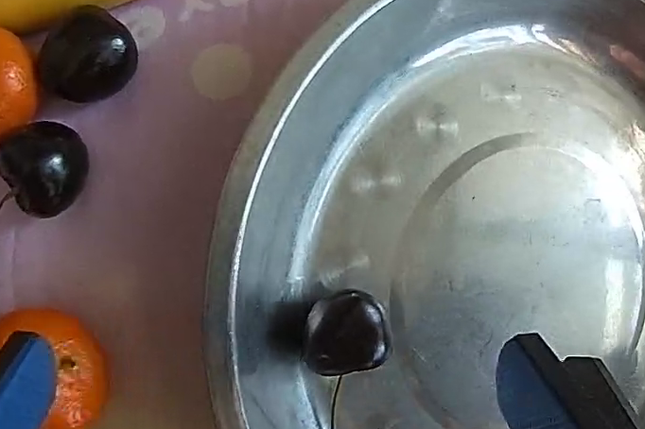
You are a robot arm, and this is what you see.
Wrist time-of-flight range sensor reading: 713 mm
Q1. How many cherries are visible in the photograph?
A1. There are three cherries visible.

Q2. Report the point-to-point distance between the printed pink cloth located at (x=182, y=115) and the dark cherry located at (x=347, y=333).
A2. 8.2 cm

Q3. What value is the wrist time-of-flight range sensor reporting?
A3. 713 mm

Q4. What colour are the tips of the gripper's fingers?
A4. Blue and black

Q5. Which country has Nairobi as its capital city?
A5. Kenya

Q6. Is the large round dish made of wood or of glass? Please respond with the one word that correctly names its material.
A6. Metal

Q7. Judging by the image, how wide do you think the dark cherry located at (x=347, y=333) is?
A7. 2.5 cm

